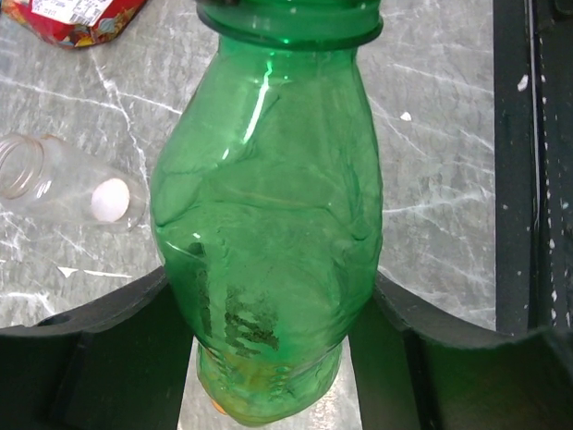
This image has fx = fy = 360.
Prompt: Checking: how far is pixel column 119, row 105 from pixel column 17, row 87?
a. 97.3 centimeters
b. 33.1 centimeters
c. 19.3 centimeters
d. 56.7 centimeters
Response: c. 19.3 centimeters

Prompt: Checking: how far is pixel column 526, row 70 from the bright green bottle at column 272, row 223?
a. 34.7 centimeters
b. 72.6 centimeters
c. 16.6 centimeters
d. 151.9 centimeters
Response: a. 34.7 centimeters

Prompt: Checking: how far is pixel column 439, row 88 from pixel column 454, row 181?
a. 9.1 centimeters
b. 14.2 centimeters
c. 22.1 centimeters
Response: a. 9.1 centimeters

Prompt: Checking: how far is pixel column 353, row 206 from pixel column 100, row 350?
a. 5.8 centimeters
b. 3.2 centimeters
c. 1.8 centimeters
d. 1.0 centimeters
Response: a. 5.8 centimeters

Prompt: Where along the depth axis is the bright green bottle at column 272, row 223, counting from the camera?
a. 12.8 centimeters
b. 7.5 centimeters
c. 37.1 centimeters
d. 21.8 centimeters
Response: b. 7.5 centimeters

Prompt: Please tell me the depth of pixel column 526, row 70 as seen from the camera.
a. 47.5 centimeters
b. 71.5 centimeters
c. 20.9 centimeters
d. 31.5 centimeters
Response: d. 31.5 centimeters

